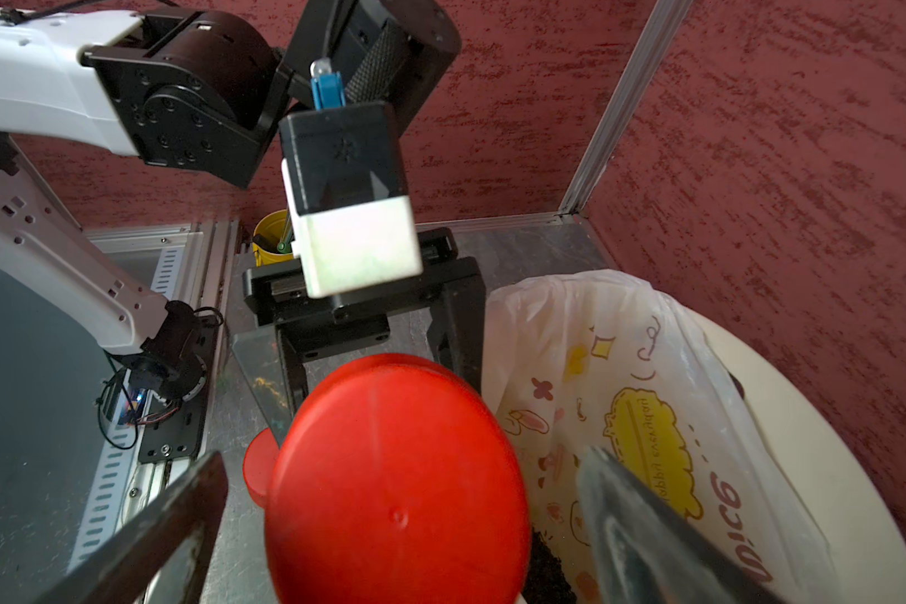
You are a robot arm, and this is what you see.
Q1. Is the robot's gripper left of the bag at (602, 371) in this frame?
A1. yes

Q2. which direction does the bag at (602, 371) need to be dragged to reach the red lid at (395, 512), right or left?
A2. left

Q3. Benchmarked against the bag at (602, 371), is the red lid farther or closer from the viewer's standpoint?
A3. closer

